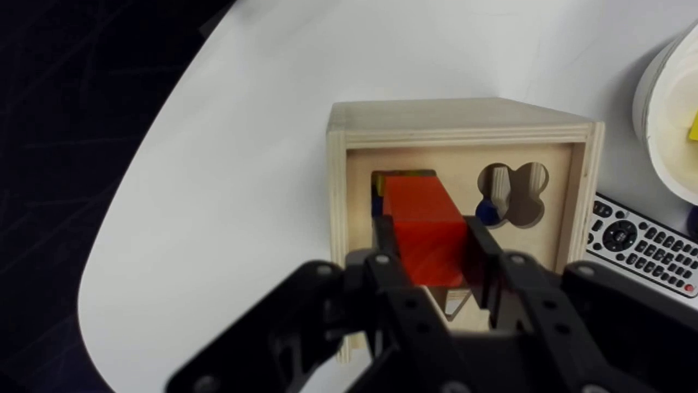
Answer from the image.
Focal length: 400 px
How much farther from the camera is the spot at (209, 49) than the spot at (489, 148)?
A: 6 inches B: 3 inches C: 2 inches D: 4 inches
D
Between the spot at (5, 173) and the spot at (209, 49), how far is it?
A: 76 inches B: 16 inches C: 27 inches D: 45 inches
D
which one is more distant the spot at (510, 51) or the spot at (5, 173)
A: the spot at (510, 51) B: the spot at (5, 173)
B
What's the depth to the spot at (205, 175)?
A: 28 inches B: 14 inches
B
